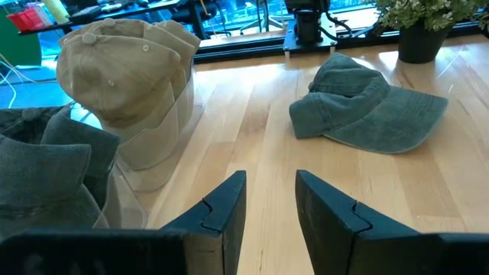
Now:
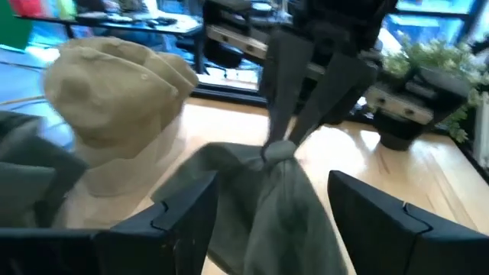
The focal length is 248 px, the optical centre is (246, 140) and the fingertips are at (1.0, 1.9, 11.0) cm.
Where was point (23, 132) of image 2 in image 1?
[56, 118]
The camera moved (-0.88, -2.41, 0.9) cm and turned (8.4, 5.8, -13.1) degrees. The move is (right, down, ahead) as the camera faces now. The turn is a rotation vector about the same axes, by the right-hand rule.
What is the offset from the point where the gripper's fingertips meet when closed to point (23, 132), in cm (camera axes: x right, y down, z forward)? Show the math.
Same point in image 1: (56, 118)
Lens distortion: small
With the camera's turn undone = (56, 118) rotated by (-8.4, -5.8, 13.1) degrees = (23, 105)
Parallax in y = 105 - 132 = -27 px
Pixels from centre = 105 - 140 = -35 px
Depth = (focal length · move down - pixels from centre · move ahead) / parallax = (248 · (-2.41) - (-35) · 0.9) / (-27) = (-597.68 - (-31.5)) / (-27) = -566.18 / (-27) = 21.0 cm
Right of the camera ≈ -19.2 cm
Down from the camera ≈ -0.6 cm
Offset = (right, down, depth) - fingertips = (-19.2, -0.6, 21.0) - (1.0, 1.9, 11.0) = (-20.2, -2.5, 10.0) cm
Between the fingers? no
